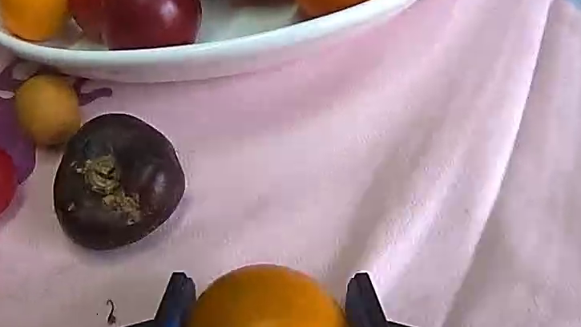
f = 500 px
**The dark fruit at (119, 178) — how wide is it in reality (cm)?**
4

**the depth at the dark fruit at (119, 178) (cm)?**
14

